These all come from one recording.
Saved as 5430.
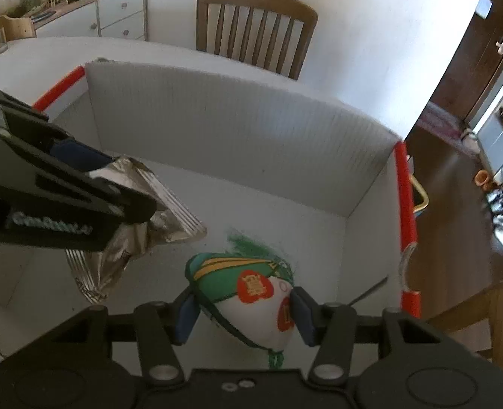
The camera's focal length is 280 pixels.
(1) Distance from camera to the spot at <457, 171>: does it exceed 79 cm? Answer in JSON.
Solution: {"estimate": true}
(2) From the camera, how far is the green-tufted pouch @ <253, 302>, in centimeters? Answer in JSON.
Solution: {"estimate_cm": 12.1}
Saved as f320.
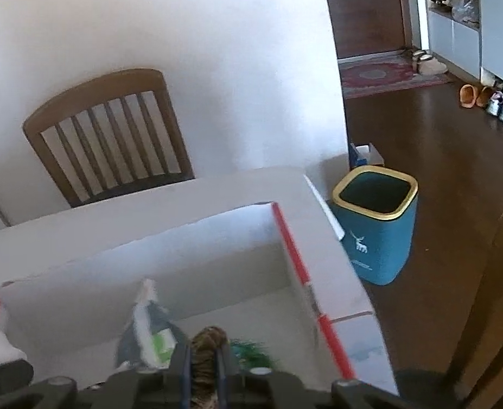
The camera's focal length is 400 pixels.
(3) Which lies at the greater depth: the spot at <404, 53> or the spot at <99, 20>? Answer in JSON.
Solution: {"estimate": "spot at <404, 53>"}
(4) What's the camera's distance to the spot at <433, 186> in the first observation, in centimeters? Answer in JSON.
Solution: {"estimate_cm": 152.2}
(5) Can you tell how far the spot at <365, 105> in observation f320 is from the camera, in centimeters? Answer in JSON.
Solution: {"estimate_cm": 227.4}
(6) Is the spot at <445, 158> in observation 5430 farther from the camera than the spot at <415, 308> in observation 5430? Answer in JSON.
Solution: {"estimate": true}
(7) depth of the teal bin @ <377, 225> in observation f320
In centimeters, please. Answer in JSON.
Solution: {"estimate_cm": 111.2}
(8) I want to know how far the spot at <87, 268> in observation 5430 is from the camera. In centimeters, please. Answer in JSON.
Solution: {"estimate_cm": 13.0}
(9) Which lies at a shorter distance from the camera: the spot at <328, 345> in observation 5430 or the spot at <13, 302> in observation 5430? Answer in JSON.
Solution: {"estimate": "spot at <328, 345> in observation 5430"}
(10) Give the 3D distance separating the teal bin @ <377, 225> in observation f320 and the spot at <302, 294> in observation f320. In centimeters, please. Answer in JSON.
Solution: {"estimate_cm": 87.7}
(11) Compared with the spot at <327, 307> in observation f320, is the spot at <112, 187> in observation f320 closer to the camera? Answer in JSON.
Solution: {"estimate": false}
